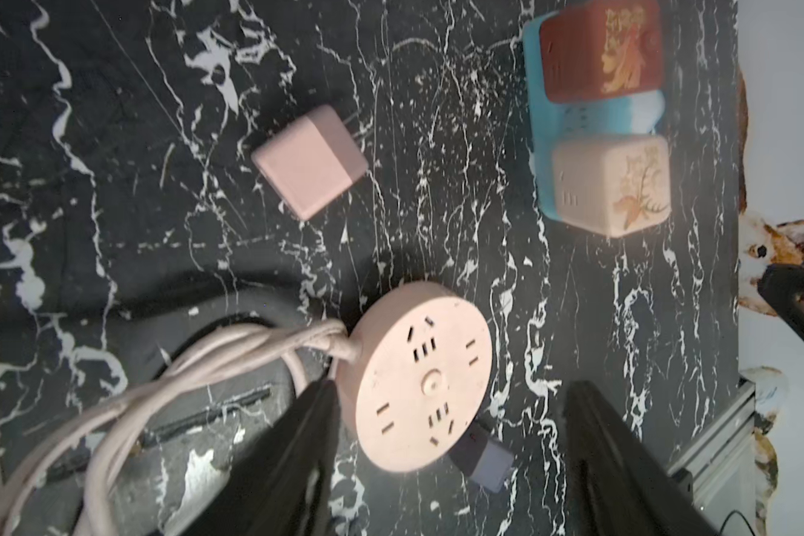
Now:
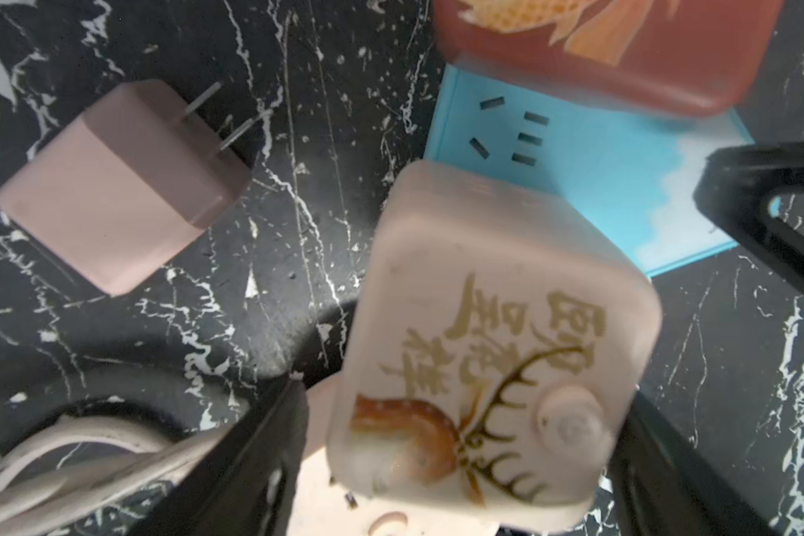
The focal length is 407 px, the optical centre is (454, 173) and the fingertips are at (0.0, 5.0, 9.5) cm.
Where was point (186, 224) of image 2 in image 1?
[348, 178]
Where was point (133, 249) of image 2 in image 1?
[321, 190]
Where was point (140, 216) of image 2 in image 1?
[328, 173]
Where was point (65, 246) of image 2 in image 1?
[289, 186]
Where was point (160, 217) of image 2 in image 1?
[338, 175]
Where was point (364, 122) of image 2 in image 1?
[410, 139]
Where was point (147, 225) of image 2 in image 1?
[330, 178]
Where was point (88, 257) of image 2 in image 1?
[298, 193]
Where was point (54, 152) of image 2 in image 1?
[289, 134]
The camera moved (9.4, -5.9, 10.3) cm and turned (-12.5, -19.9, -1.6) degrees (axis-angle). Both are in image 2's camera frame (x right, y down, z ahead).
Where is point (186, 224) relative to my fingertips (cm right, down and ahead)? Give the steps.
Same point in image 1: (348, 178)
Lens distortion: small
With the camera's turn undone = (348, 178) rotated by (12.5, 19.9, 1.6) degrees = (493, 87)
Parallax in x = 493 - 186 = 307 px
Pixels from centre = 493 - 454 = 39 px
Depth = (focal length * move right - pixels from centre * move ahead) / parallax = (407 * 9.4 - 39 * 10.3) / 307 = (3825.8 - 401.7) / 307 = 3424.1 / 307 = 11.2 cm
Right of the camera = (x - centre x) * depth / focal length = (186 - 454) * 11.2 / 407 = -7.4 cm
Down from the camera = (y - centre y) * depth / focal length = (224 - 173) * 11.2 / 407 = 1.4 cm
From the fingertips = (right, down, depth) - fingertips = (-7.4, 1.4, 11.2) - (0.0, 5.0, 9.5) = (-7.4, -3.6, 1.7) cm
Between the fingers? no
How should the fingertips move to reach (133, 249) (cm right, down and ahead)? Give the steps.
Same point in image 1: (321, 190)
Lens distortion: small
With the camera's turn undone = (321, 190) rotated by (12.5, 19.9, 1.6) degrees = (467, 99)
Parallax in x = 467 - 133 = 334 px
Pixels from centre = 467 - 454 = 13 px
Depth = (focal length * move right - pixels from centre * move ahead) / parallax = (407 * 9.4 - 13 * 10.3) / 334 = (3825.8 - 133.9) / 334 = 3691.9 / 334 = 11.1 cm
Right of the camera: about -8.8 cm
Down from the camera: about 1.9 cm
From the fingertips = (right, down, depth) - fingertips = (-8.8, 1.9, 11.1) - (0.0, 5.0, 9.5) = (-8.8, -3.1, 1.6) cm
Between the fingers? no
